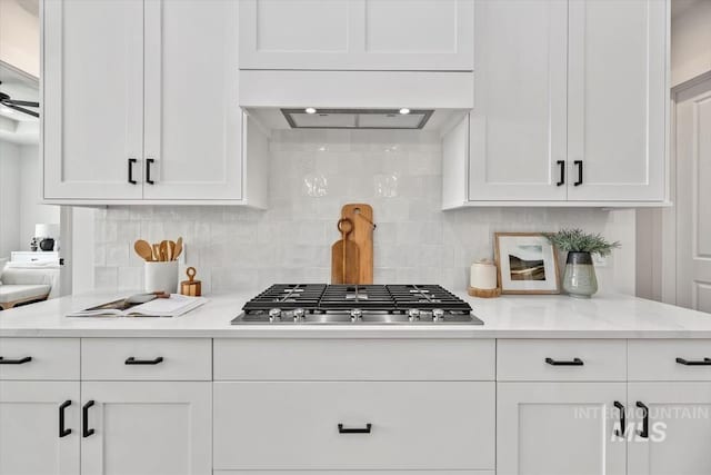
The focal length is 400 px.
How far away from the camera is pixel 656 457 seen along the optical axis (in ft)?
4.38

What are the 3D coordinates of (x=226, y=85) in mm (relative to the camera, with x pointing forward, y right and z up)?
(1671, -547, 643)

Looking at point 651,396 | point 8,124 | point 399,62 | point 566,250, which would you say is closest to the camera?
point 651,396

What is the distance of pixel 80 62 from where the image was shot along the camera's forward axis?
5.46 feet

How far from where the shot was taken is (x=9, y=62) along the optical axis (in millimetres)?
2650

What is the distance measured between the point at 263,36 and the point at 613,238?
1972mm

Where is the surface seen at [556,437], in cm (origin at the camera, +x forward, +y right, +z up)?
(134, 68, -68)

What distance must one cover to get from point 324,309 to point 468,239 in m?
0.98

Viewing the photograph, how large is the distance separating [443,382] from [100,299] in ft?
5.15

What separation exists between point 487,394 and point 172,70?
1.76 metres

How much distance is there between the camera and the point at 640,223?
259cm

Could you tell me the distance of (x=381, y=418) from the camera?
1331 mm

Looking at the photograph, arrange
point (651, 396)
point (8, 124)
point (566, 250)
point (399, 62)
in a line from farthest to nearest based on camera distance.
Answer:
point (8, 124), point (566, 250), point (399, 62), point (651, 396)

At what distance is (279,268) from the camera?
2.08 metres

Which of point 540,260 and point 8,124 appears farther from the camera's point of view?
point 8,124

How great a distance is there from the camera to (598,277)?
208cm

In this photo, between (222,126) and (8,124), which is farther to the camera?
(8,124)

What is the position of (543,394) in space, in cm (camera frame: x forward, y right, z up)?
(134, 64, -53)

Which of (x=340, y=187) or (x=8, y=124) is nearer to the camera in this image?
(x=340, y=187)

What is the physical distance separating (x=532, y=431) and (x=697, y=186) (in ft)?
6.86

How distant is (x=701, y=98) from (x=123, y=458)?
3.46 m

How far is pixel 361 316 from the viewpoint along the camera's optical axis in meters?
1.41

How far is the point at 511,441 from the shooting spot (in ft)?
4.39
